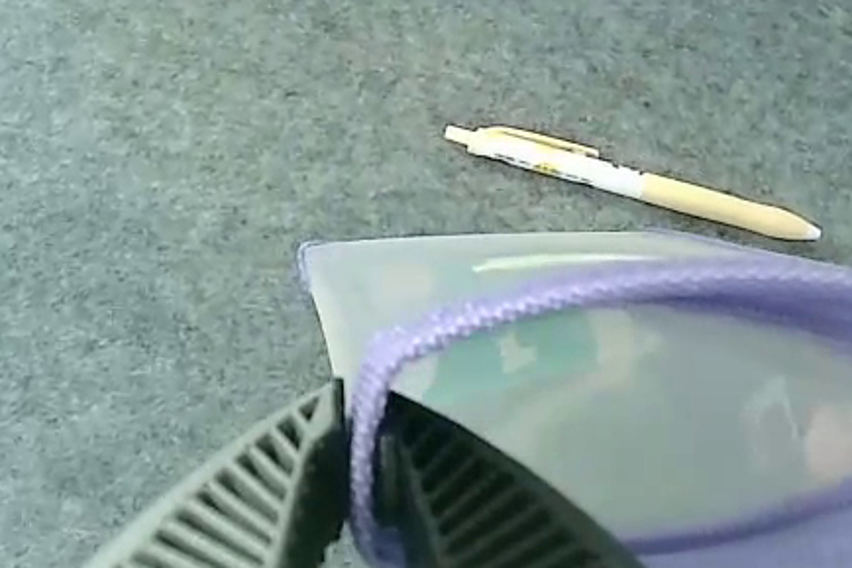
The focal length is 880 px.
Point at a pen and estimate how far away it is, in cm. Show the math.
Location: (529, 150)
Opposite edges: (448, 127), (819, 231)
Span in the image = √((819 − 448)² + (231 − 127)²) = 385 px
Physical span ≈ 14.4 cm
Distance = focal length × physical span ÷ span in the image = 880 × 14.4 ÷ 385 = 32.9 cm
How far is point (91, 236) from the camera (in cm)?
31.5
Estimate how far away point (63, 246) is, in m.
0.313
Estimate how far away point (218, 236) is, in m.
0.318
